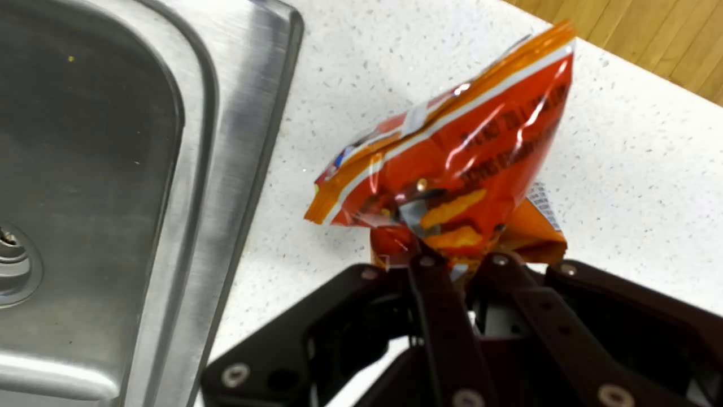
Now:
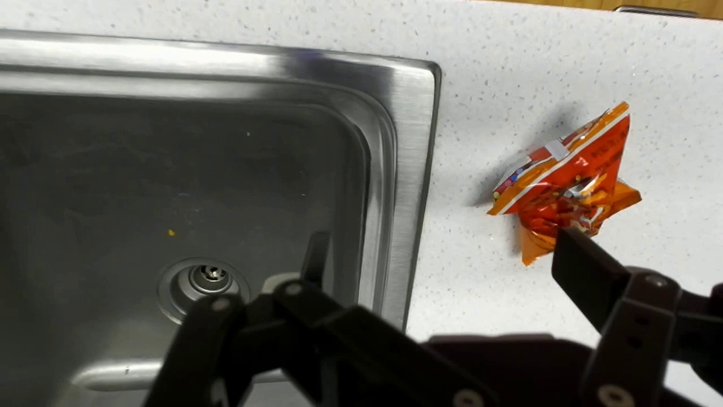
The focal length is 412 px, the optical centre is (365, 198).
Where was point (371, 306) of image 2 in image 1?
[160, 331]
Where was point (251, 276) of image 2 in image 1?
[47, 252]
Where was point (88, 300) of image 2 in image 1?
out of view
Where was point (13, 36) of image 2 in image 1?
out of view
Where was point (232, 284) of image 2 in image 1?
[28, 256]
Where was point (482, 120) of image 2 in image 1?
[351, 116]
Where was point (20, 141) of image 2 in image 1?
out of view
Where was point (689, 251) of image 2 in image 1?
hidden
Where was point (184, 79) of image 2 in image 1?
out of view
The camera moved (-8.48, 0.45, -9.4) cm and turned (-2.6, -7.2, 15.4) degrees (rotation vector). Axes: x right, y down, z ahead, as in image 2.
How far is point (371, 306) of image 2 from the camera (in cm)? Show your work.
Same point in image 1: (160, 331)
Lens distortion: small
Corrected for the turn = (160, 331) rotated by (2.6, 7.2, -15.4) degrees = (260, 345)
Parallax in x = 260 - 371 = -111 px
Pixels from centre = 260 - 365 = -105 px
Depth = (focal length × move right - pixels from centre × move ahead) / parallax = (412 × (-8.48) - (-105) × (-9.4)) / (-111) = (-3493.76 - 987) / (-111) = -4480.76 / (-111) = 40.4 cm
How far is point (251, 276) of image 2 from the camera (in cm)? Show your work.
Same point in image 1: (47, 252)
Lens distortion: small
Corrected for the turn = (47, 252) rotated by (2.6, 7.2, -15.4) degrees = (145, 298)
Parallax in x = 145 - 251 = -106 px
Pixels from centre = 145 - 365 = -220 px
Depth = (focal length × move right - pixels from centre × move ahead) / parallax = (412 × (-8.48) - (-220) × (-9.4)) / (-106) = (-3493.76 - 2068) / (-106) = -5561.76 / (-106) = 52.5 cm
